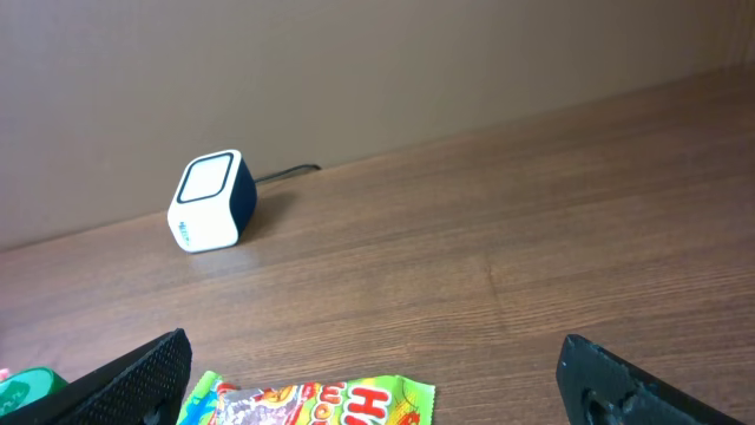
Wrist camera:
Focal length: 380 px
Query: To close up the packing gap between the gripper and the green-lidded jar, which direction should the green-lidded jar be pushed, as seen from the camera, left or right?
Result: right
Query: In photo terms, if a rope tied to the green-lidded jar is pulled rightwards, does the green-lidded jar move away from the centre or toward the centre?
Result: toward the centre
